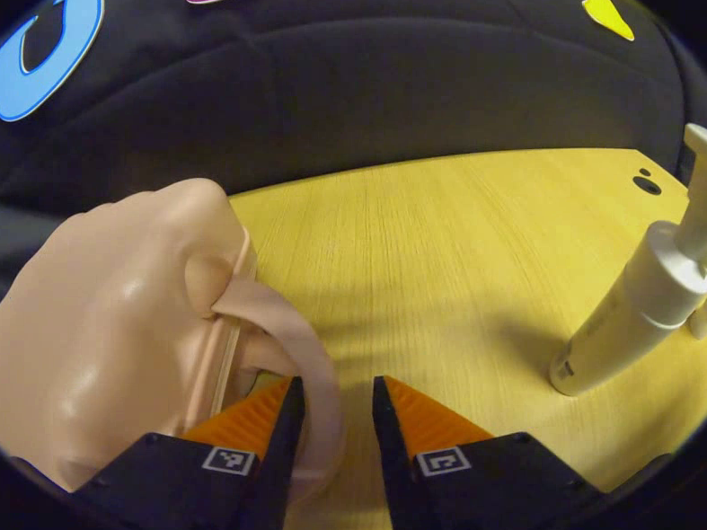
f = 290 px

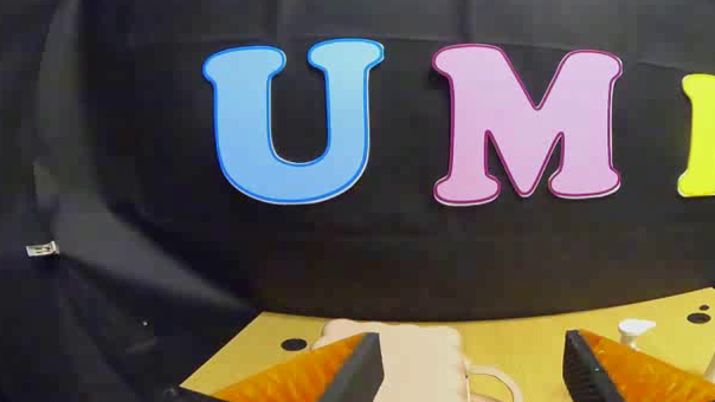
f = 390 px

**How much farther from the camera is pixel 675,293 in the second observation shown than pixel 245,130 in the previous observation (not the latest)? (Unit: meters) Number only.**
0.321

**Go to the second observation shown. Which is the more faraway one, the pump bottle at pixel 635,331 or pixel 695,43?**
pixel 695,43

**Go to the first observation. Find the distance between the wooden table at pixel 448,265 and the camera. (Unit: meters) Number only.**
0.242

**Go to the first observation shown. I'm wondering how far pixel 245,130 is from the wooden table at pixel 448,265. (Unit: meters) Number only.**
0.295

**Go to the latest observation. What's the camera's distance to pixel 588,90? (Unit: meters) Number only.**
0.561

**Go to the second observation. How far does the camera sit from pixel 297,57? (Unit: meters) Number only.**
0.639

